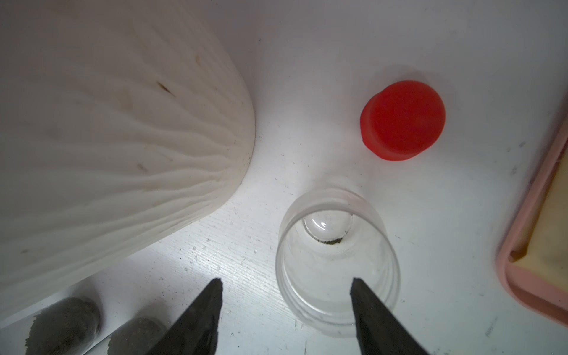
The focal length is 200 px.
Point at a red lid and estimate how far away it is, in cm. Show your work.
Position in the image: (403, 116)
Edge pixels: (382, 90), (422, 151)
Size in pixels = sqrt((422 - 382)**2 + (151 - 90)**2) = 73 px
Physical size ~ 6.4 cm
Depth = focal length * physical size / size in pixels = 200 * 6.4 / 73 = 17.5 cm
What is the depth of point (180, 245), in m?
0.257
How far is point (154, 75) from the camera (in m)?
0.081
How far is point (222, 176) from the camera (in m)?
0.175
